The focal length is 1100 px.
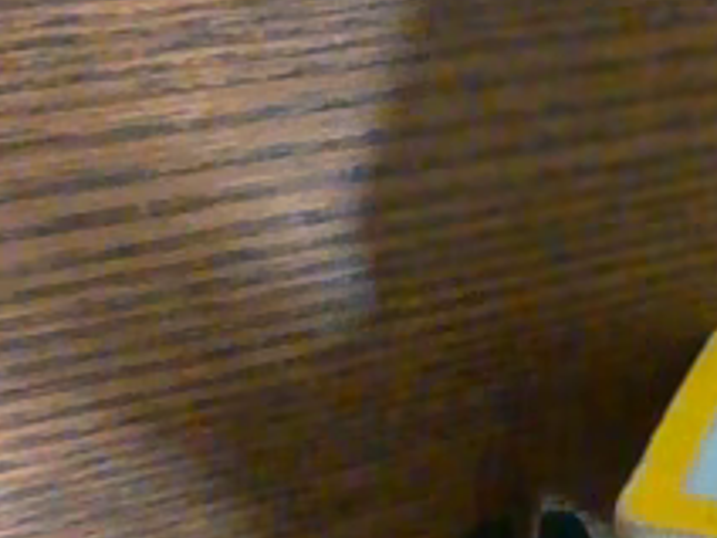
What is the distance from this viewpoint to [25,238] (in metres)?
0.079

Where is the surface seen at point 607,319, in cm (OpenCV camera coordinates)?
(2.1, 0.4, 9.3)

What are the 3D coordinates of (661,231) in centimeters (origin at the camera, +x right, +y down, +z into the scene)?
(2.6, -0.3, 9.1)

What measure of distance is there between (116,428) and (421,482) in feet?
0.082

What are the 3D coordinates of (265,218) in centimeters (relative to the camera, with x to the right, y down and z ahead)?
(-0.6, -0.4, 8.3)

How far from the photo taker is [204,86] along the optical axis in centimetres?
7.8

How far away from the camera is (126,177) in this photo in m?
0.079

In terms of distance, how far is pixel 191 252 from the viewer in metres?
0.082

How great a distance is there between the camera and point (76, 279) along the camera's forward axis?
0.081 meters

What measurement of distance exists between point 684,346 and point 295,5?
4.6cm

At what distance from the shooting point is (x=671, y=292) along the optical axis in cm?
9.4

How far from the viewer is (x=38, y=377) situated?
0.272 feet

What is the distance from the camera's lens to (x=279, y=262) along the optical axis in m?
0.084

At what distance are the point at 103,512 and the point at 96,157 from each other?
0.027 metres

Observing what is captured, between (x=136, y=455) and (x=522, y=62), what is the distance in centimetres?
4.1

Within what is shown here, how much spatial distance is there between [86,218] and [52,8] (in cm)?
1.4

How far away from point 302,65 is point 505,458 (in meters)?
0.039

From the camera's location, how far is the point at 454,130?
0.275 ft
